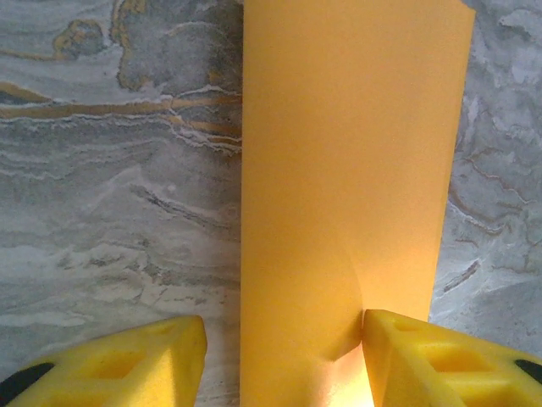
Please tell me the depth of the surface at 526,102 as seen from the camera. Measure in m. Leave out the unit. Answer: 0.140
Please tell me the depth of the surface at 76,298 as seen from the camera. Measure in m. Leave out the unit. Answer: 0.076
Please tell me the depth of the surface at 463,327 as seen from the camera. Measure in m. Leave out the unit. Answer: 0.156
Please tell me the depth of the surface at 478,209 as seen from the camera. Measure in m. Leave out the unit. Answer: 0.141
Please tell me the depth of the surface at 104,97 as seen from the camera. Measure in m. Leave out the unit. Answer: 0.070
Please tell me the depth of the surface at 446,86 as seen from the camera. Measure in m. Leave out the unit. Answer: 0.111
